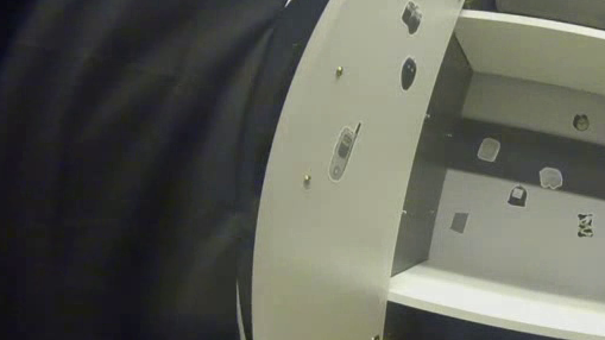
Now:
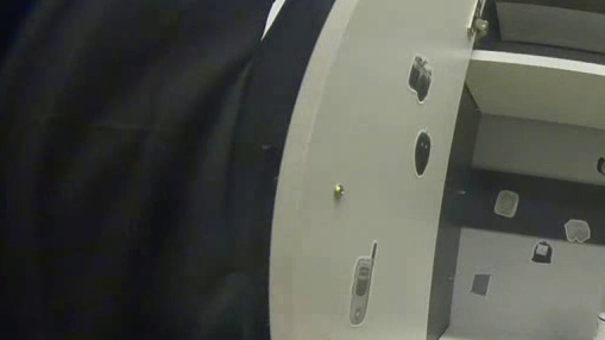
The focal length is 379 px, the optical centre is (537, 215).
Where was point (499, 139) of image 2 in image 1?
[487, 94]
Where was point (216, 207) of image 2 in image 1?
[230, 151]
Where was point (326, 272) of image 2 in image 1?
[320, 126]
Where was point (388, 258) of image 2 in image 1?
[369, 145]
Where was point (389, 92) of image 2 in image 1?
[384, 23]
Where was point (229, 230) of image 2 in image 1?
[239, 173]
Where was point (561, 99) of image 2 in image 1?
[539, 58]
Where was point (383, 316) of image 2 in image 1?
[357, 191]
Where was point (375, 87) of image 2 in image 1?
[376, 15]
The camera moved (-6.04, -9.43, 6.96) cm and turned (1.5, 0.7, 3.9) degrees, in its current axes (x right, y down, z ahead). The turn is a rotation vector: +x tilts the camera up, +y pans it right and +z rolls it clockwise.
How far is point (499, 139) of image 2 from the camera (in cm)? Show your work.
In image 1: (487, 94)
Lens distortion: too large to triangulate
Depth by eye ≈ 68.7 cm
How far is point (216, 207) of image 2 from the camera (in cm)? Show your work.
In image 1: (230, 151)
Lens distortion: too large to triangulate
Depth by eye ≈ 67.8 cm
